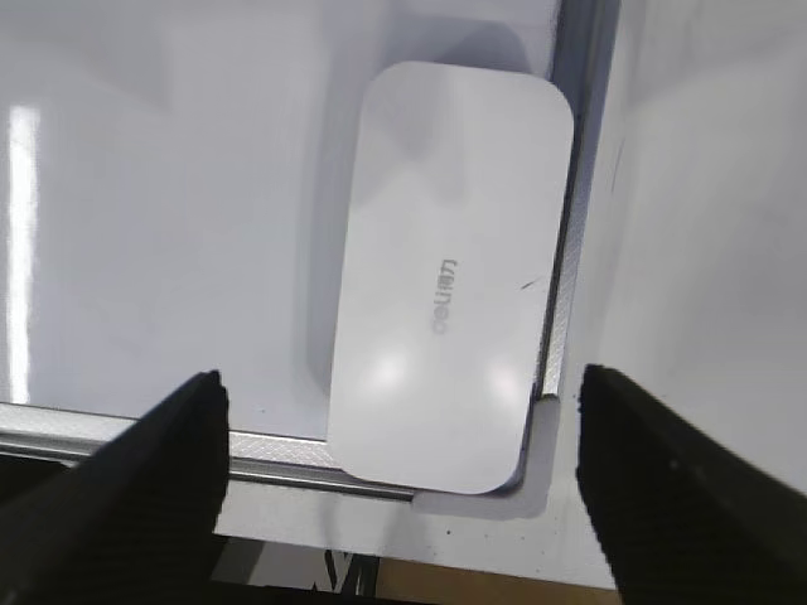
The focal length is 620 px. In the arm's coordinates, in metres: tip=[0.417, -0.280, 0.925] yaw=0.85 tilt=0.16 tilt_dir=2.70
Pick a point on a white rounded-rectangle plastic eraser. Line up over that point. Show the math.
White rounded-rectangle plastic eraser: at (444, 279)
Where the gripper would land: (406, 308)
Offset right in the image ≈ 0.011 m
Offset up in the image ≈ 0.008 m
Image right, in the arm's axes = (cos(yaw), sin(yaw)) = (cos(0.85), sin(0.85)) = (0.660, 0.751)
Image up, in the arm's axes = (-sin(yaw), cos(yaw)) = (-0.751, 0.660)
Move = offset right * image right + offset up * image up = 0.011 * (0.660, 0.751) + 0.008 * (-0.751, 0.660) = (0.001, 0.014) m
Goal = tip + move = (0.417, -0.280) + (0.001, 0.014) = (0.418, -0.266) m
Length of the move = sqrt(0.001^2 + 0.014^2) = 0.014 m
Already lined up (within 0.02 m)? 0.014 < 0.02, so yes
